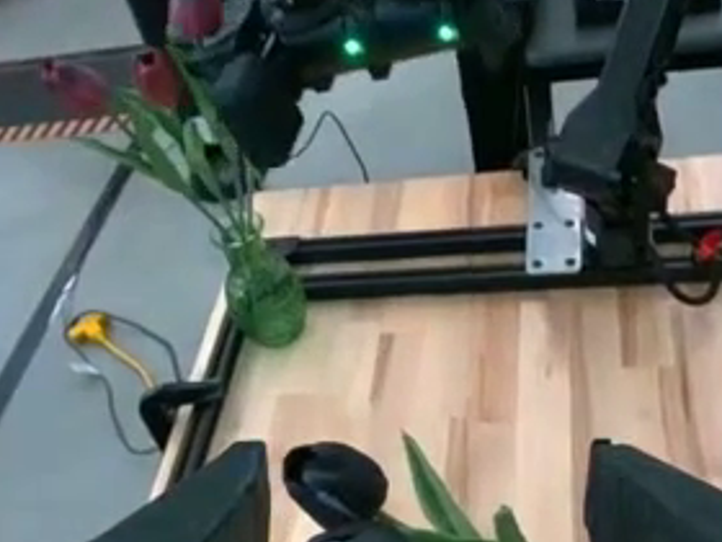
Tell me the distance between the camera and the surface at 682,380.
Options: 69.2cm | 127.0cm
69.2cm
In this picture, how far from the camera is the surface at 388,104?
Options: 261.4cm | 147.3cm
261.4cm
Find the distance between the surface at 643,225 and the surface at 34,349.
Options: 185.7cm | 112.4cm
185.7cm
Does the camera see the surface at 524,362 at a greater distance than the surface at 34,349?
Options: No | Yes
No
